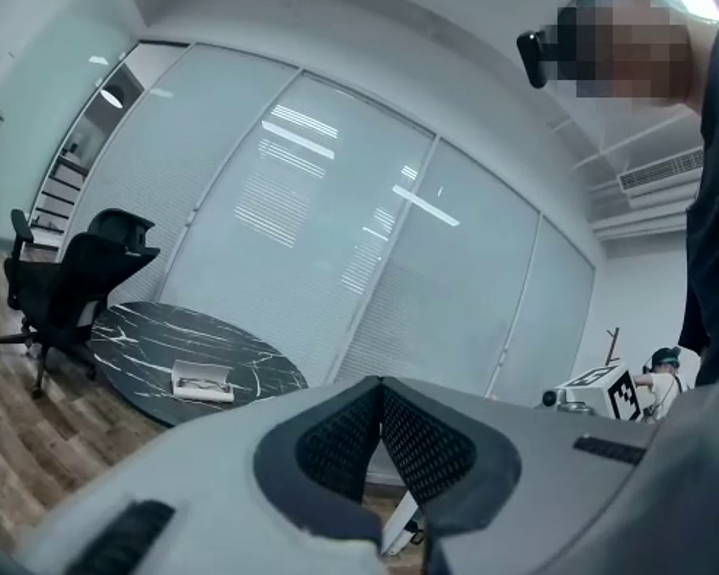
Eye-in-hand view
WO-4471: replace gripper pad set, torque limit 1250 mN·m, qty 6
### What's the z-distance of the spot at pixel x=318, y=134 from the camera? A rough figure will do. Tell me briefly.
It's roughly 119 cm from the lens.

### So how far away from us is the case at x=203, y=383 in this picture? A rough figure will do. Tell me briefly.
Estimated at 52 cm.

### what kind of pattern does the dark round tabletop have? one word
marbled

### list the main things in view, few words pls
gripper, round table, open box, office chair, glass partition, people

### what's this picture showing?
A tilted wide-angle view past a gripper into an office with frosted glass panels, a black chair, a dark round table with an open white box on it, and people on the right.

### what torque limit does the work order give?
1250 mN·m

### Determine whether the spot at pixel x=396, y=108 is positioned at a distance of less than 61 cm from the camera. (yes/no)
No.

